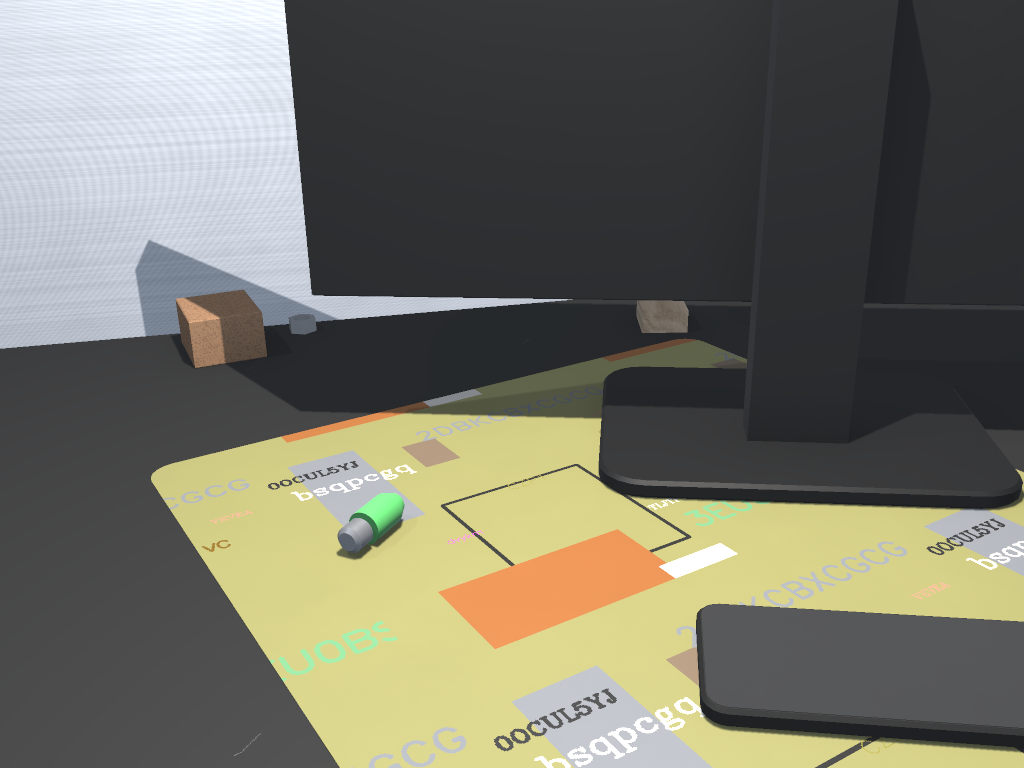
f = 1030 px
Q1. depth of the nut at (302, 324)
Give it in inches.
A1. 31.2 in

Q2. i need the depth for the monitor at (691, 207)
Give it in inches.
A2. 22.1 in

Q3. The box at (221, 328) — depth in inches?
A3. 28.7 in

Q4. I want the one farther from the camera, the spot at (365, 305) or the block at (662, 316).
A4. the spot at (365, 305)

Q5. So how far away from us is the spot at (300, 215) in this picture in inches?
A5. 33.8 in

Q6. Depth of the spot at (864, 402) from the viewer in inches?
A6. 24.7 in

Q7. How far away from the viewer does the spot at (864, 376) sit in inches?
A7. 26.2 in

